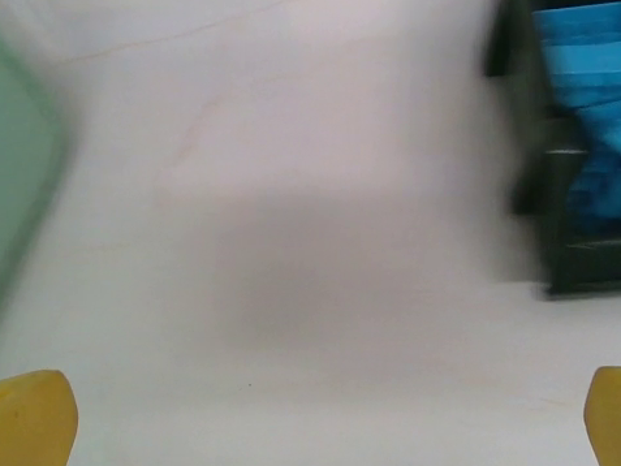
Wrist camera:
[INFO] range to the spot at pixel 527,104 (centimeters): 20.9
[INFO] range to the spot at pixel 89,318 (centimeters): 26.4
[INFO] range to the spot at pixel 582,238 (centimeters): 19.9
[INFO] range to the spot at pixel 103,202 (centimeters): 29.5
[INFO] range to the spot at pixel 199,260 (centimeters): 27.0
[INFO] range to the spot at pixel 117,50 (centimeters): 35.1
